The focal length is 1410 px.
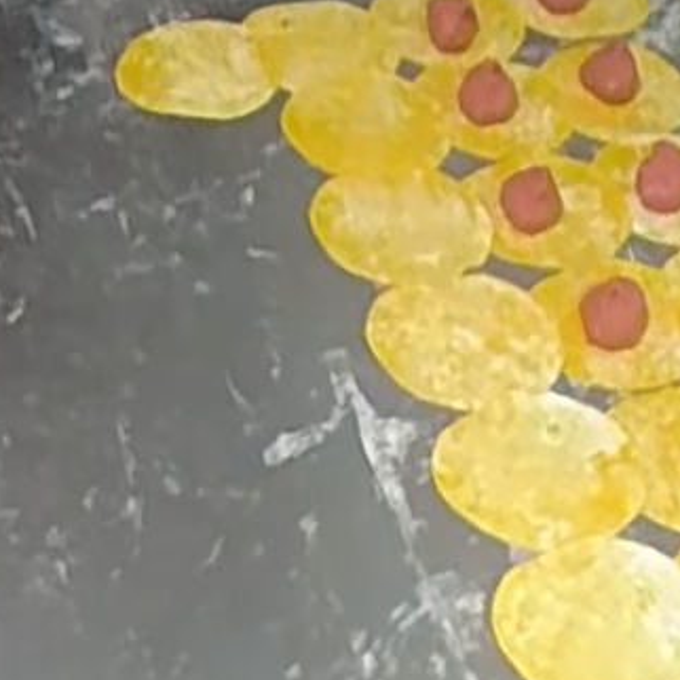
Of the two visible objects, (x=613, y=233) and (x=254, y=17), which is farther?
(x=254, y=17)

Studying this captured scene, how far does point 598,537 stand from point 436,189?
0.21 metres

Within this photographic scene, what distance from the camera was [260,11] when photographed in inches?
31.64

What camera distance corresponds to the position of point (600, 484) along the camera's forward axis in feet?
2.04

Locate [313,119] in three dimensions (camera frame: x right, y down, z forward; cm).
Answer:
(-1.4, -11.8, 75.2)

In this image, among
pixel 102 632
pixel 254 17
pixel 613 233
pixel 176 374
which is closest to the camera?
pixel 102 632

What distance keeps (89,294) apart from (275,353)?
0.10m

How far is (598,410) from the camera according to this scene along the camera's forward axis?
648mm

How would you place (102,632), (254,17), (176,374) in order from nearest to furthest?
1. (102,632)
2. (176,374)
3. (254,17)

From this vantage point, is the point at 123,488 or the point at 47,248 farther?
the point at 47,248

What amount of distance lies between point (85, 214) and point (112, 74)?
0.10 m

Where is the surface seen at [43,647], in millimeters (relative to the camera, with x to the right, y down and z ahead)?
(-115, 119, 557)

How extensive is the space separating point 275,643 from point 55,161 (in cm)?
28.9

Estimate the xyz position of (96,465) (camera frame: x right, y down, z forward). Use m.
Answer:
(-0.105, 0.054, 0.611)

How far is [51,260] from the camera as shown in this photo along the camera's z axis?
678 millimetres

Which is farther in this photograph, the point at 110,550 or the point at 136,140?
the point at 136,140

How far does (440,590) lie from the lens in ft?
1.91

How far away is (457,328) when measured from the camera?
2.206ft

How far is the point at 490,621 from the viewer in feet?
1.88

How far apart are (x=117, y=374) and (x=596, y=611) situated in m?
0.24

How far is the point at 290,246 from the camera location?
0.71m

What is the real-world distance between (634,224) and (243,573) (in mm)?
281

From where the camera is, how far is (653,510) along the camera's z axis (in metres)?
0.62
